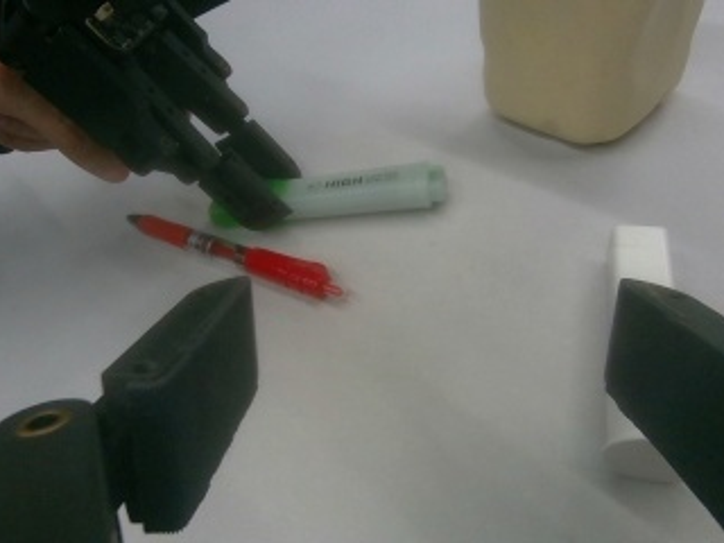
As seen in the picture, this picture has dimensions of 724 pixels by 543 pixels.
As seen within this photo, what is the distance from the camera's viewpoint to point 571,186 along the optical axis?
9.02 inches

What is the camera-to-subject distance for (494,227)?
0.729 ft

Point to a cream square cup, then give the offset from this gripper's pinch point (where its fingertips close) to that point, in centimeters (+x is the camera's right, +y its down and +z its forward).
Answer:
(582, 69), offset (8.3, -9.6, 9.9)

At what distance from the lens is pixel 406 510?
151mm

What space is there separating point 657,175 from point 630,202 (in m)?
0.02

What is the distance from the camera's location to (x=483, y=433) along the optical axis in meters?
0.16

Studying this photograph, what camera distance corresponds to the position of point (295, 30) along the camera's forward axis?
1.382 ft

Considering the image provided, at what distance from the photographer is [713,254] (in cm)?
18.7

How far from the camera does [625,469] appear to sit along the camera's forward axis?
0.455ft

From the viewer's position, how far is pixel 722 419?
0.07 m

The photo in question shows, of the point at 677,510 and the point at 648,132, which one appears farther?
the point at 648,132

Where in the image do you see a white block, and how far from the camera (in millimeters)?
(636,256), 169 millimeters

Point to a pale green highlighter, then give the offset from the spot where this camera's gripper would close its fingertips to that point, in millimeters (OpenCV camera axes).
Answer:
(360, 191), offset (-15, -45, 126)

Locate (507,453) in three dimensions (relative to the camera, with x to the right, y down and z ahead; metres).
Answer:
(0.047, 0.058, 0.155)

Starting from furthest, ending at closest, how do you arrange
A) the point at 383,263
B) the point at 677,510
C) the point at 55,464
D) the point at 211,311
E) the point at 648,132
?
the point at 648,132 → the point at 383,263 → the point at 677,510 → the point at 211,311 → the point at 55,464

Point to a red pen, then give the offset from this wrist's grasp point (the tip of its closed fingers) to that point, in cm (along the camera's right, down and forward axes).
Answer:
(236, 256), offset (-7.3, -1.3, 12.2)

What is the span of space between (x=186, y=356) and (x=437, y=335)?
0.436 feet

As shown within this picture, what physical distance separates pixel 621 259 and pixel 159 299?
0.658 feet

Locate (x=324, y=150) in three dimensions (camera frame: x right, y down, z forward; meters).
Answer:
(-0.022, -0.072, 0.293)

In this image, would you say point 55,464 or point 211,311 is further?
point 211,311
